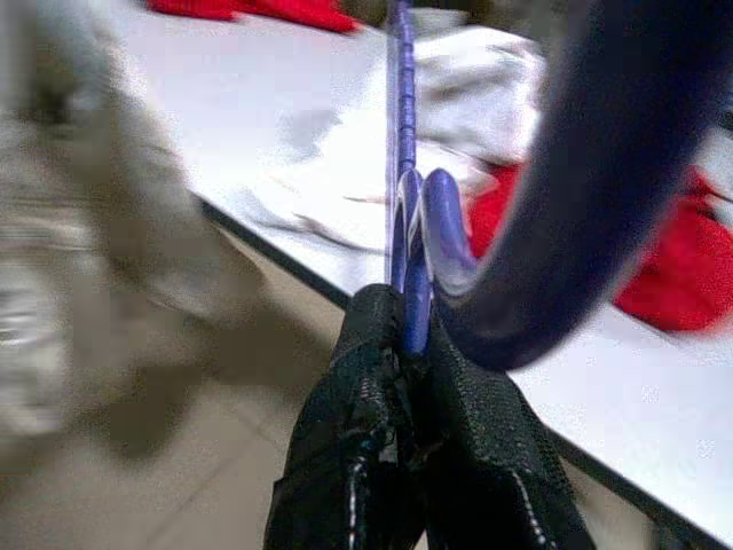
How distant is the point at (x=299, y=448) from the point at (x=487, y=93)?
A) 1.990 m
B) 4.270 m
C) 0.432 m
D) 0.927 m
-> C) 0.432 m
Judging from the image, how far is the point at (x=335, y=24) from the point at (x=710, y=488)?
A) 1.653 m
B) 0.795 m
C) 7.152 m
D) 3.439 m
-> B) 0.795 m
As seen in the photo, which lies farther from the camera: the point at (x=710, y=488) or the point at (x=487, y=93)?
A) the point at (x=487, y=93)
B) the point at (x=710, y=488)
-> A) the point at (x=487, y=93)
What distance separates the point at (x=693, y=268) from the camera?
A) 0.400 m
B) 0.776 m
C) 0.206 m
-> A) 0.400 m
